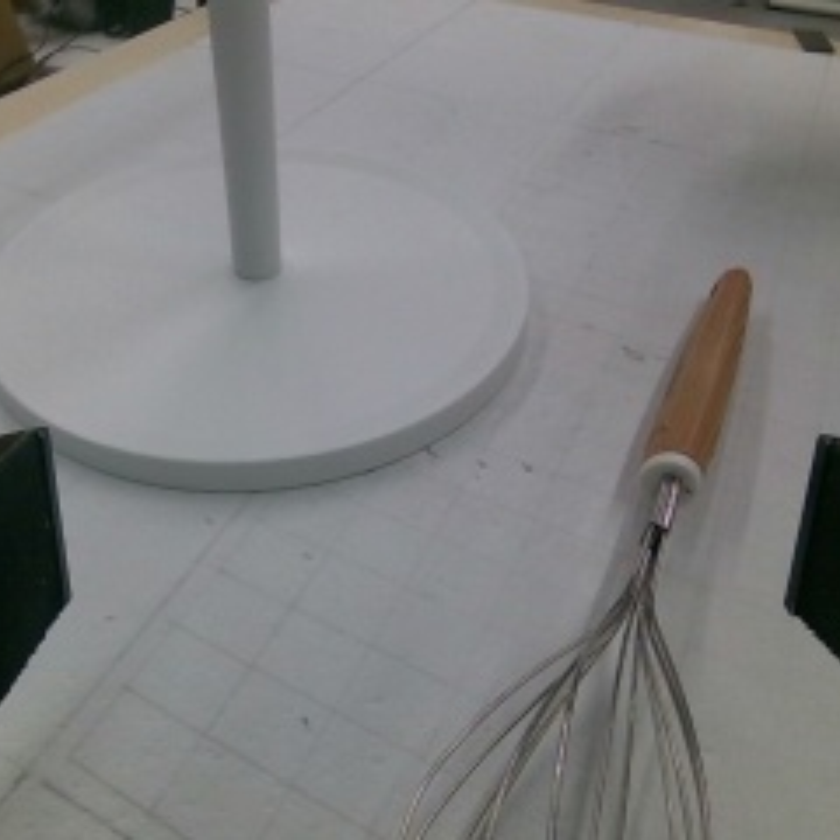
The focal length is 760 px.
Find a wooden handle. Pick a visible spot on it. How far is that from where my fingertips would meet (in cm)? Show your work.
Where the fingertips would meet: at (414, 470), depth ≈ 11.4 cm
Wooden handle: at (691, 411), depth ≈ 22.3 cm
Ahead = object depth − fingertip depth = 22.3 − 11.4 = 10.9 cm
Right of the fingertips ≈ 9.1 cm
Down from the fingertips ≈ -1.0 cm
Straight-line distance = √(ahead² + right² + down²) = √(10.9² + 9.1² + (-1.0)²) = 14.2 cm
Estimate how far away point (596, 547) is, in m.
0.216
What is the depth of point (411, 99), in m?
0.442
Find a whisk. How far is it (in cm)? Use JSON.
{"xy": [505, 743], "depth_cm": 17.6}
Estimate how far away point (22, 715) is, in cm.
17.9
